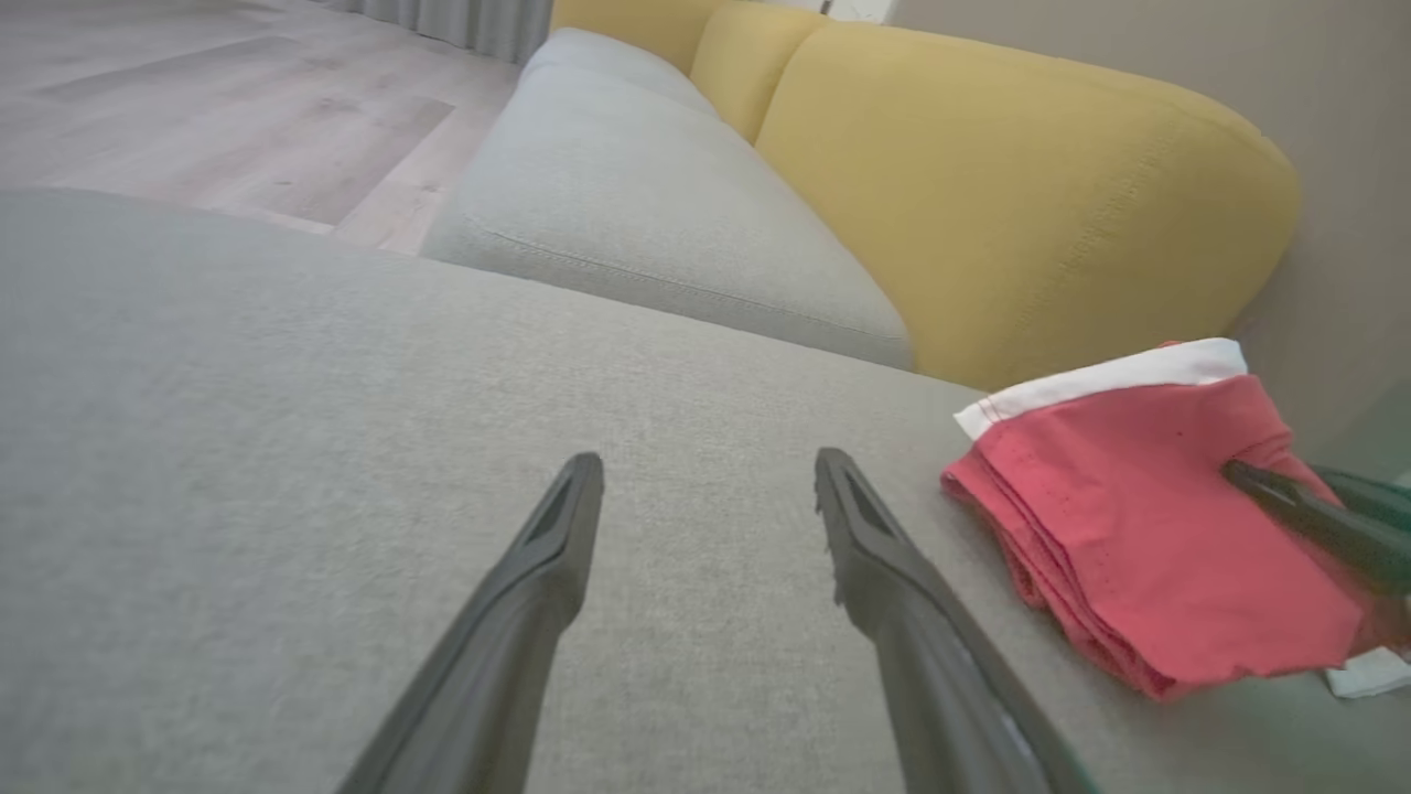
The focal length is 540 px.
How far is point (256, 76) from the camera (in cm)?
152.5
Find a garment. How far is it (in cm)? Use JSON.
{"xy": [1146, 529], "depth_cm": 23.9}
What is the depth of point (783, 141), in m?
1.265
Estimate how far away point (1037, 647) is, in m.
0.231
